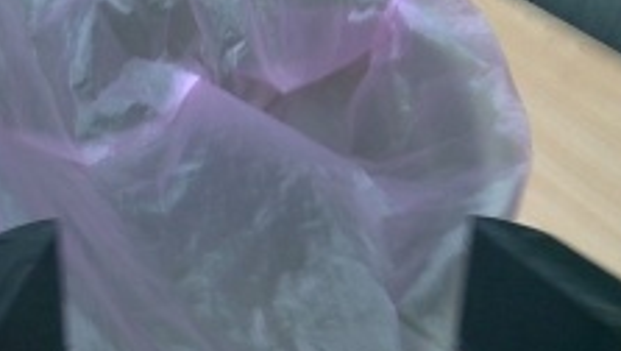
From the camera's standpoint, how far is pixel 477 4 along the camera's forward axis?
1.780 feet

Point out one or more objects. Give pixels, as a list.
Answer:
- bag-covered bin [179, 157]

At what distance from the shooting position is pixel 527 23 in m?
0.530

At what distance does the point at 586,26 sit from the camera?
1606 millimetres

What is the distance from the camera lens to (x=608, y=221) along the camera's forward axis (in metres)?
0.414

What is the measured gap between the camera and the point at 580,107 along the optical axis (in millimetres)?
476
